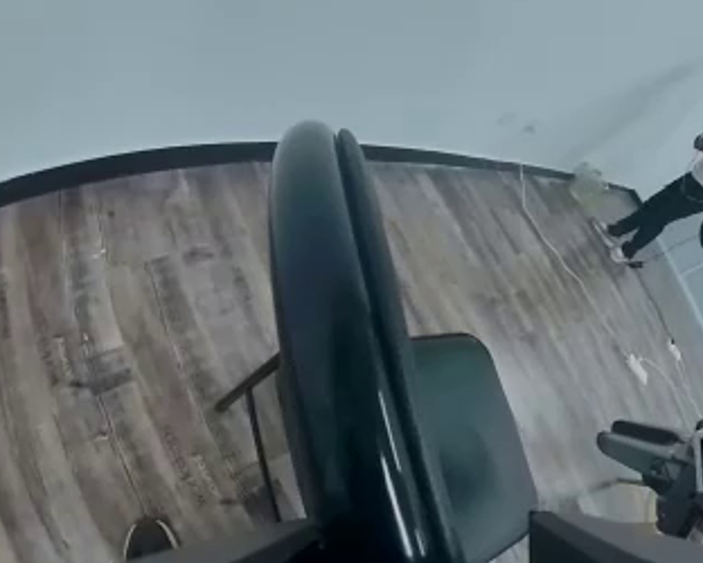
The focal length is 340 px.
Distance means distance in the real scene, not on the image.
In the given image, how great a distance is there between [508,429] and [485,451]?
0.073 meters

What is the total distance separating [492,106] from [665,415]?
224.1cm

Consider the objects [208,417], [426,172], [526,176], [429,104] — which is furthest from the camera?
[526,176]

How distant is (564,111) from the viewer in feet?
5.140

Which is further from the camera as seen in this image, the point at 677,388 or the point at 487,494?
the point at 677,388

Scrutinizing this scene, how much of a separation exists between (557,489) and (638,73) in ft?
7.161

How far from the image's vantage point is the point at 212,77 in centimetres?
84.9

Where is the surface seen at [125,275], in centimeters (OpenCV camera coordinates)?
(-55.6, -3.2, 81.6)

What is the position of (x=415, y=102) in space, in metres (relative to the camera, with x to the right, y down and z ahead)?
(0.211, -0.672, 1.231)

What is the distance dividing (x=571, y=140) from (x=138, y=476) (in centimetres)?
256.1

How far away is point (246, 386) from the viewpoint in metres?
0.644

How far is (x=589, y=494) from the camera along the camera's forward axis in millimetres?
995

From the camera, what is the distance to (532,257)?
1.630 meters

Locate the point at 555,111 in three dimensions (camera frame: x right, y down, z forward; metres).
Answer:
(1.004, -0.949, 1.555)

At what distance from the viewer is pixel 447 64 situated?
110.6 centimetres

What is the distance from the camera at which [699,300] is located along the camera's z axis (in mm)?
2883

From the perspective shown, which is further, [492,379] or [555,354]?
[555,354]

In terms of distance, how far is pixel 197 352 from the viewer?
791 mm

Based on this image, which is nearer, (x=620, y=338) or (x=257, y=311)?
(x=257, y=311)

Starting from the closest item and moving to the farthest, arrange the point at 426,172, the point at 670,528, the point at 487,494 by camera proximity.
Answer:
the point at 670,528 → the point at 487,494 → the point at 426,172

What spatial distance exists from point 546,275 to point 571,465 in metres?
0.980

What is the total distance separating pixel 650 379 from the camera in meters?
1.665

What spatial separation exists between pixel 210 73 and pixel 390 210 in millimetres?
755
